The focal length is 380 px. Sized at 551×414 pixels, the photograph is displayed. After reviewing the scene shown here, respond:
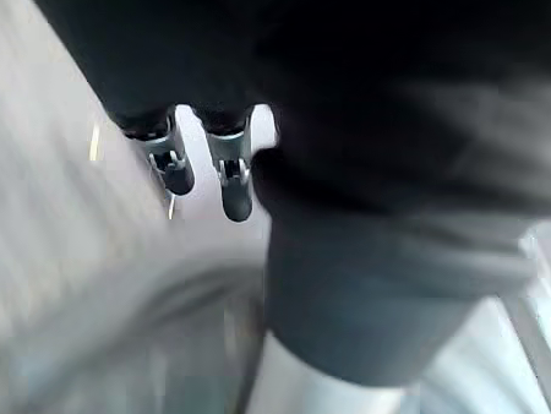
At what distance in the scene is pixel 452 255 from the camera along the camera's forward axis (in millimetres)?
74

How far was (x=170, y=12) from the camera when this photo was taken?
0.234ft

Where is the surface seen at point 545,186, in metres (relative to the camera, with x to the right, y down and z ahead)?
(0.047, -0.003, 0.068)

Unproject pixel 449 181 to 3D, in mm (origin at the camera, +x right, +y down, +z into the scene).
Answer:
(31, -4, 69)

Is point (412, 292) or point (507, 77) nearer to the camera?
point (507, 77)

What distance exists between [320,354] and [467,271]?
4.2 centimetres

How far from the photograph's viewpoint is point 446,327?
0.084 metres

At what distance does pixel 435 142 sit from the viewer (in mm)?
66

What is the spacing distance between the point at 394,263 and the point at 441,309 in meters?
0.015

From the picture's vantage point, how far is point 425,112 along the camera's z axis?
6.3 cm

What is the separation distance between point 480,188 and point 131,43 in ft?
0.233

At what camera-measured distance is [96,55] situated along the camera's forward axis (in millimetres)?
86

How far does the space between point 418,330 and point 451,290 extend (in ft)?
0.046

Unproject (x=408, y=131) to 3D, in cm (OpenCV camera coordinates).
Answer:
(2.2, -1.2, 6.6)

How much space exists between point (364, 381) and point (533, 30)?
0.080 meters

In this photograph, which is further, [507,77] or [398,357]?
[398,357]

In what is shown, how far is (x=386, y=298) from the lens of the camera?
0.274ft

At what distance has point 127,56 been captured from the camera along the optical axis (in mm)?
84

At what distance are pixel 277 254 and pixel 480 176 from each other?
45 millimetres

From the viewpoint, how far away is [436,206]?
7.3 cm
